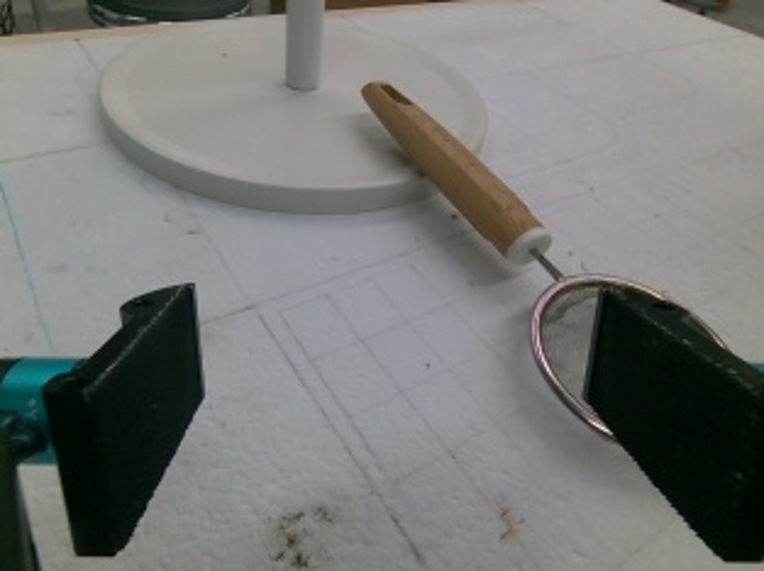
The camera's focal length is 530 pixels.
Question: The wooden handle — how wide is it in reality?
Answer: Approx. 1.8 centimeters.

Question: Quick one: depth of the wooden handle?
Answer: Approx. 21.3 centimeters.

